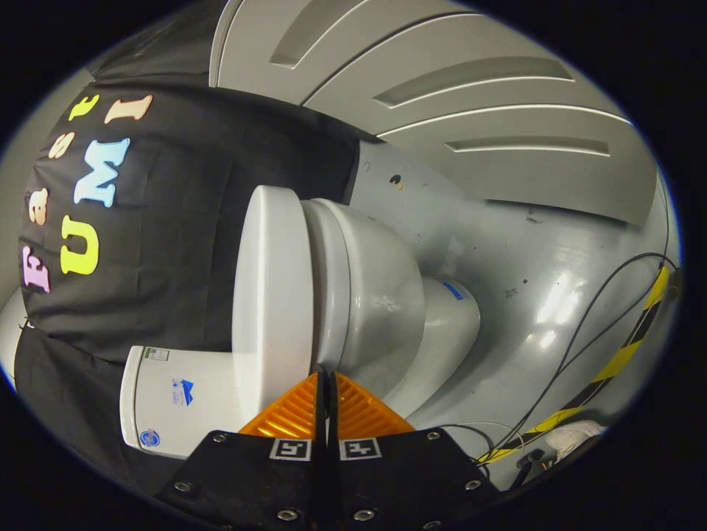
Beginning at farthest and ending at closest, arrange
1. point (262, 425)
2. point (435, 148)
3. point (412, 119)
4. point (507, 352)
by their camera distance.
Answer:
1. point (507, 352)
2. point (435, 148)
3. point (412, 119)
4. point (262, 425)

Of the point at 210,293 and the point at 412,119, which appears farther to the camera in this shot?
the point at 210,293

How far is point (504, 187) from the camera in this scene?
0.917 feet

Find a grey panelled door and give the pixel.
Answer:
(442, 80)

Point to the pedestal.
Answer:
(447, 318)

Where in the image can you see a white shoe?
(571, 436)

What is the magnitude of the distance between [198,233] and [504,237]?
104.6cm

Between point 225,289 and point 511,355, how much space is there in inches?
41.59

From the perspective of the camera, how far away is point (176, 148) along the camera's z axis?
706 mm

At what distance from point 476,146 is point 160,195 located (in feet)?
3.572

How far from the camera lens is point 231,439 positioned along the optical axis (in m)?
0.057

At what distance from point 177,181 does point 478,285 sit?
3.682ft

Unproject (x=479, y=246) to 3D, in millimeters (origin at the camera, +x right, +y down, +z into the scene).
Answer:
(265, -47, 460)

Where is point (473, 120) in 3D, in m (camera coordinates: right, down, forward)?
(0.111, -0.149, 0.159)

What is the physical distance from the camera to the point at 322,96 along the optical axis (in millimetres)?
191

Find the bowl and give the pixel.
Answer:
(373, 296)

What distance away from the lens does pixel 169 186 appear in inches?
29.18

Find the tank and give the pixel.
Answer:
(177, 398)

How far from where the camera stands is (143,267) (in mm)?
760

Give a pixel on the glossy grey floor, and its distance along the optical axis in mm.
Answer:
[516,243], 381 mm

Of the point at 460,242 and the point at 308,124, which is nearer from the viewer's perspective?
the point at 460,242

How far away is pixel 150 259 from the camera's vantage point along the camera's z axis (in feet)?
2.533

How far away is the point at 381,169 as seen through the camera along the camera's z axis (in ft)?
2.704
